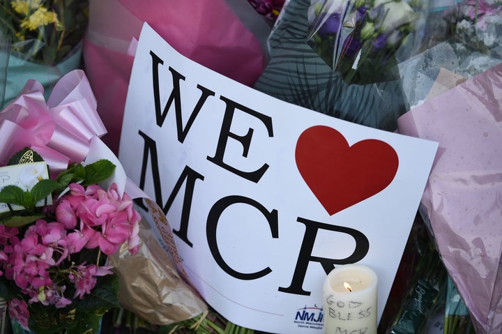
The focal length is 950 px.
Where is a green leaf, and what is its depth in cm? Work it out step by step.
Position in the image: (101, 295)
Endpoints: (81, 309), (118, 282)
Size in pixels = sqrt((118 - 81)^2 + (309 - 282)^2) = 46 px
Physical size ≈ 5.0 cm
Depth = focal length * physical size / size in pixels = 950 * 5.0 / 46 = 103.3 cm
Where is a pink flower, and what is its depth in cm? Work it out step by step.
Position in the image: (87, 278)
Endpoints: (73, 296), (111, 266)
Size in pixels = sqrt((111 - 73)^2 + (296 - 266)^2) = 48 px
Physical size ≈ 5.2 cm
Depth = focal length * physical size / size in pixels = 950 * 5.2 / 48 = 102.9 cm
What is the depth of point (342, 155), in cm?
109.4
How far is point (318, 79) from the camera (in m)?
1.139
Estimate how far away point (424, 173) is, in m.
1.100
